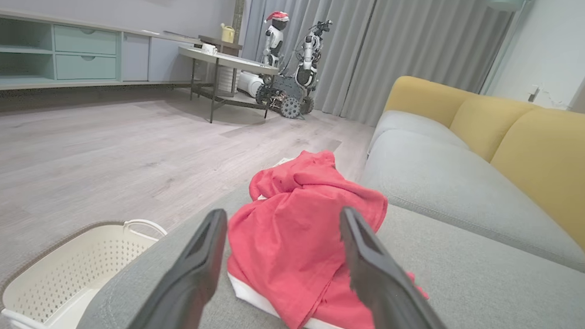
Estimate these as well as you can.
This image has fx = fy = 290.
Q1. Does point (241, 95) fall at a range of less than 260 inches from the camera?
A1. yes

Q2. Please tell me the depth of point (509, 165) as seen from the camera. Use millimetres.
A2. approximately 1357 millimetres

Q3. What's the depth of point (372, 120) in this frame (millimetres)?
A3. approximately 3739 millimetres

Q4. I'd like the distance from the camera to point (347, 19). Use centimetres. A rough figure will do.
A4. approximately 358 centimetres

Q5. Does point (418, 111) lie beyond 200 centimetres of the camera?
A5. yes

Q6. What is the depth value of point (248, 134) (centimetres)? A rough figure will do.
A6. approximately 208 centimetres

